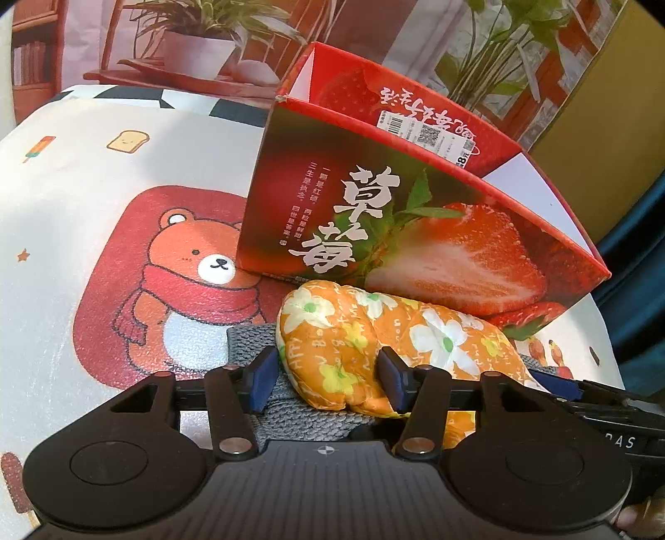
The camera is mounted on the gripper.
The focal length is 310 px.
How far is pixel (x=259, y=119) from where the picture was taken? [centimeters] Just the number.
36.9

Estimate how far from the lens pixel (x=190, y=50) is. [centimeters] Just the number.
40.2

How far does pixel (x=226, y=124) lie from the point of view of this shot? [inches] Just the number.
13.0

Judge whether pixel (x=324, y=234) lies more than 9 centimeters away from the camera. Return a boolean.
True

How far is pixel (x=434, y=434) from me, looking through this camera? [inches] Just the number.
2.5

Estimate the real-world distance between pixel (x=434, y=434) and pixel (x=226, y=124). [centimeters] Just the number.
38.0

